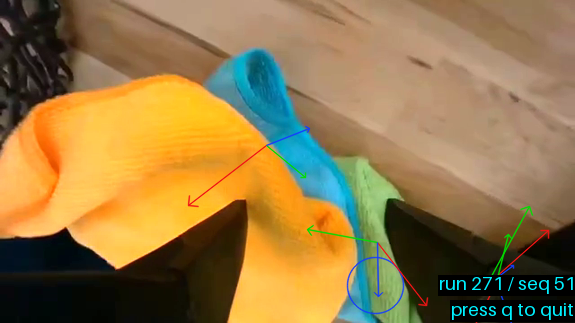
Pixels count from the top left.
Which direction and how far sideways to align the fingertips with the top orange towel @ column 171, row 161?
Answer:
5.1 cm left
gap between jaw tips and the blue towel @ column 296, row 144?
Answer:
Roughly 3.7 cm
